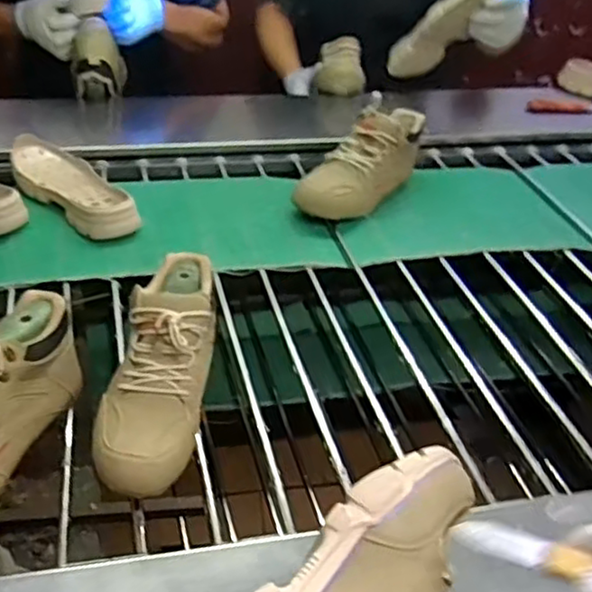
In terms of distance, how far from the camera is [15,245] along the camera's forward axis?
934 millimetres

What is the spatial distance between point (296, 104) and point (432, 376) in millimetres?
656

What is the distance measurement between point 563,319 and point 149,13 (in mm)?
909

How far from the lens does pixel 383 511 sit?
47.1 centimetres

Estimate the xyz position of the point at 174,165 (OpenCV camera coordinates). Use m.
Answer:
(-0.216, -0.225, 1.188)

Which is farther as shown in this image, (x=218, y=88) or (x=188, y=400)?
(x=218, y=88)

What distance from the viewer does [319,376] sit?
50.37 inches

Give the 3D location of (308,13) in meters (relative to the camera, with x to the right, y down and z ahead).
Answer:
(0.020, -0.665, 1.690)

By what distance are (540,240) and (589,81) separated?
2.093 ft

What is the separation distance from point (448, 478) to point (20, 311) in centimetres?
43.7

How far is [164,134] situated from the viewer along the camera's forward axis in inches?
62.07

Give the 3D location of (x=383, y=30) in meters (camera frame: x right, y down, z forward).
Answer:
(0.198, -0.624, 1.707)

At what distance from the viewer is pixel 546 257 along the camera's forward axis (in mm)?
1084

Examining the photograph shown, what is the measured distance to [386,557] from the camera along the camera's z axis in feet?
1.485

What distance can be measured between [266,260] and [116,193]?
254mm

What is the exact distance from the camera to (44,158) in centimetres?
107.9

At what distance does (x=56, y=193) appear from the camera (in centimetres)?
102.1

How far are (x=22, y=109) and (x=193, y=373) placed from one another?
968mm

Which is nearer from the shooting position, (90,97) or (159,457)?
(159,457)

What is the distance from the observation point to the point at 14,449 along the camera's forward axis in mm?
609

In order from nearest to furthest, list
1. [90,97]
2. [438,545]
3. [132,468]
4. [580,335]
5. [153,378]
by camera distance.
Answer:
1. [438,545]
2. [132,468]
3. [153,378]
4. [580,335]
5. [90,97]

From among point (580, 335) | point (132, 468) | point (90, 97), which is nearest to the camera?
point (132, 468)

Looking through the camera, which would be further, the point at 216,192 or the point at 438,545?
the point at 216,192
